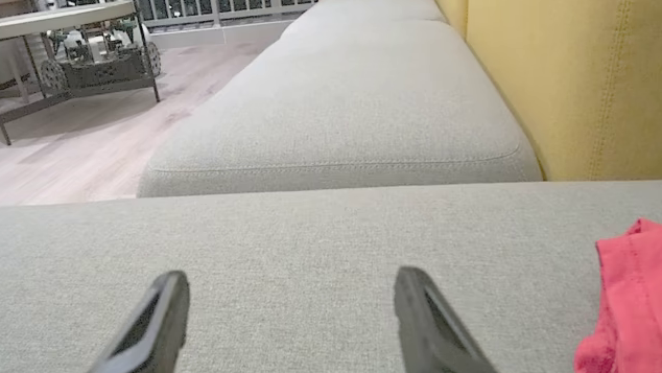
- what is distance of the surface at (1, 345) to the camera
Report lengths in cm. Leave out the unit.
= 31.3
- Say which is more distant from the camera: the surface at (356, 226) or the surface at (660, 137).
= surface at (660, 137)
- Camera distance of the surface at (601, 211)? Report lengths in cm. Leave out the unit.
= 41.8
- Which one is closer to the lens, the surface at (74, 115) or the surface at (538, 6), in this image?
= surface at (538, 6)
